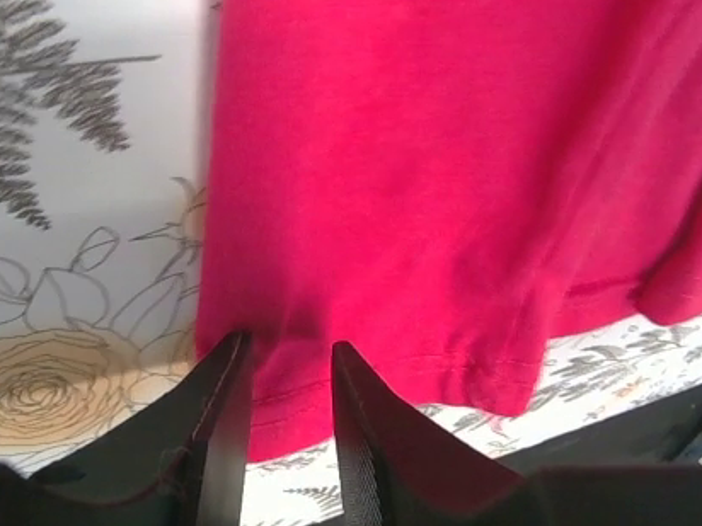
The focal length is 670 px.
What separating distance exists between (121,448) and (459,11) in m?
0.086

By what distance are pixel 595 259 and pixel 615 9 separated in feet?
0.256

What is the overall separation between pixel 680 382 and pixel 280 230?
24.9cm

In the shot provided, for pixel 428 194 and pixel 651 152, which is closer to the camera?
pixel 428 194

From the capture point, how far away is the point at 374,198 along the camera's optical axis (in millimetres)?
134

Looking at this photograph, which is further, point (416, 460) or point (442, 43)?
point (442, 43)

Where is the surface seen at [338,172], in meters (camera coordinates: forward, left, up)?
(0.125, 0.003, 0.017)

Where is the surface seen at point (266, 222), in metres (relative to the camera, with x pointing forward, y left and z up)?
(0.123, 0.016, 0.008)

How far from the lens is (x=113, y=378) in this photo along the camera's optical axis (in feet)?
0.462

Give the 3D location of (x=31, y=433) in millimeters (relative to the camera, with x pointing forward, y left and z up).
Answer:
(141, 71, -38)

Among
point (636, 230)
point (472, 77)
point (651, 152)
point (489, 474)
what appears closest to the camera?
point (489, 474)

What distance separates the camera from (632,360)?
0.265 metres

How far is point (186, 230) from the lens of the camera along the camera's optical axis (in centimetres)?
12.2

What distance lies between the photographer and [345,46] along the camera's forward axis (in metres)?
0.108

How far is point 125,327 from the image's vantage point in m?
0.132

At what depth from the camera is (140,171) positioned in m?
0.109

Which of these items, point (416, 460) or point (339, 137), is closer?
point (416, 460)

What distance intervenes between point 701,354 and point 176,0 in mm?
275

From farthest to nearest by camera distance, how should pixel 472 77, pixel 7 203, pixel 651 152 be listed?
pixel 651 152 > pixel 472 77 > pixel 7 203

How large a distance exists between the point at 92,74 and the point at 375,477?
0.223 ft

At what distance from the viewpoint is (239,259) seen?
128 mm

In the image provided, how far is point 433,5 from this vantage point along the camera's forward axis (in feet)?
0.363

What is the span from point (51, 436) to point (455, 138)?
10.9 cm
